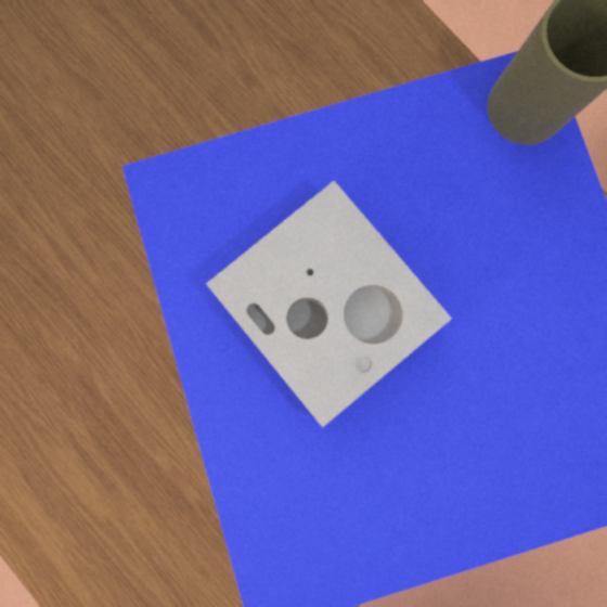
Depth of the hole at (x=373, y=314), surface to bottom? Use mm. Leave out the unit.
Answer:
16
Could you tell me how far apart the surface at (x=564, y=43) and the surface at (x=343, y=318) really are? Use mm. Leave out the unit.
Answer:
281
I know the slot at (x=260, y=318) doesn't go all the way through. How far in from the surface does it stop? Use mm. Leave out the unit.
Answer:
15
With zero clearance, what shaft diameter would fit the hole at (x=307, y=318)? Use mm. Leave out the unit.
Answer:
32
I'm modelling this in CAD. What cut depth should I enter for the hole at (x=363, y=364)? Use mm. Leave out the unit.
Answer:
3
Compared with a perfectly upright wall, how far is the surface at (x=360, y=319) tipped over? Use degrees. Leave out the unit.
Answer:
90
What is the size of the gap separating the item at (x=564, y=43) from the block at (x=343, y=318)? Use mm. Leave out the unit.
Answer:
150
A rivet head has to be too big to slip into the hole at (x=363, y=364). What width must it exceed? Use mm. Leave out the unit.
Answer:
12
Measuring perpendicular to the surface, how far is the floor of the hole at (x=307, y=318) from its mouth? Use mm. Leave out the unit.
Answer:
27
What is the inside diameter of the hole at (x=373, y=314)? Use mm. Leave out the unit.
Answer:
45
